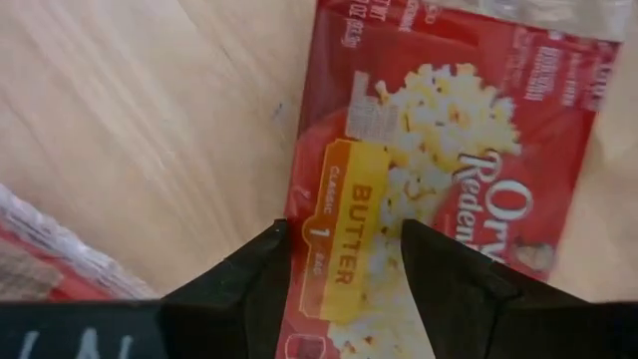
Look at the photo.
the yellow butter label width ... 2.3 cm
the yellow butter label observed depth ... 10.6 cm
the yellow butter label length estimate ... 6.1 cm
